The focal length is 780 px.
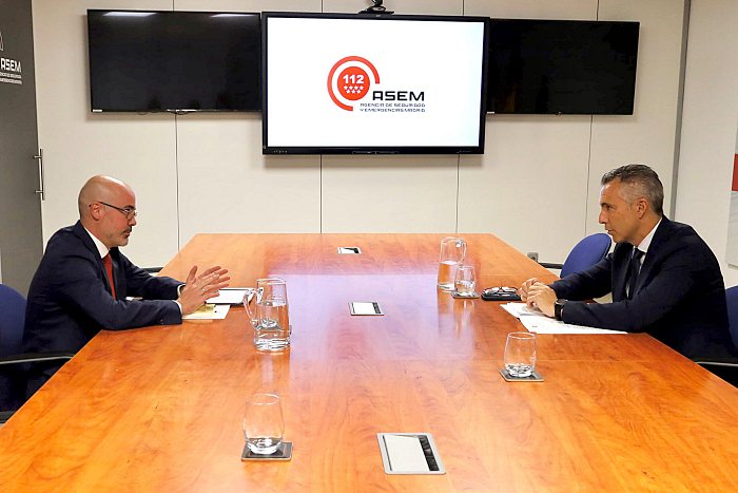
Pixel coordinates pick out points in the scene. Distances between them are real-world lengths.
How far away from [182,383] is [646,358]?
141 centimetres

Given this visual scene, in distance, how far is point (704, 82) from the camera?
6434 mm

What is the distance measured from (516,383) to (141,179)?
4.93 meters

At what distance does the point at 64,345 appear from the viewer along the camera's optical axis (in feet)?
9.75

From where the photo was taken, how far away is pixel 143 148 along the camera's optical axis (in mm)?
6418

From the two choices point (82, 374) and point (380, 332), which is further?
point (380, 332)

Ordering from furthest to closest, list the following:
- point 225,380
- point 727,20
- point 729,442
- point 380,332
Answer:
point 727,20, point 380,332, point 225,380, point 729,442

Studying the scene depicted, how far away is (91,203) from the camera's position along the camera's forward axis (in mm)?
3145

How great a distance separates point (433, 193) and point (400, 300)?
3612mm

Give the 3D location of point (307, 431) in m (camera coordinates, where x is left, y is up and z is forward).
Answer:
(0.14, -0.43, 1.81)

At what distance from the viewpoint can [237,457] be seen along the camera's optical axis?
1.67m

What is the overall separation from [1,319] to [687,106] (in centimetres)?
569

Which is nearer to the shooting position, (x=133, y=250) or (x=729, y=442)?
(x=729, y=442)

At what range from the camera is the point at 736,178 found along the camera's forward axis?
19.5 feet

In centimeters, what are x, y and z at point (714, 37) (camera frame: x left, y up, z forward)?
(-277, 168, 630)

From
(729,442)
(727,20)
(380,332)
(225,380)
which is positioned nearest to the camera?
(729,442)

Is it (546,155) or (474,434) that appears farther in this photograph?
(546,155)

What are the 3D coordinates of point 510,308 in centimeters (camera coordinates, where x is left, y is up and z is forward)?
(-56, -24, 308)

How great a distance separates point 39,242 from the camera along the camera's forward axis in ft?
20.9

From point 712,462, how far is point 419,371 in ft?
2.79

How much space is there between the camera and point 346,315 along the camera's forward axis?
2.95m

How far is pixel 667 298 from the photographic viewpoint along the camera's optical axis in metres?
2.87
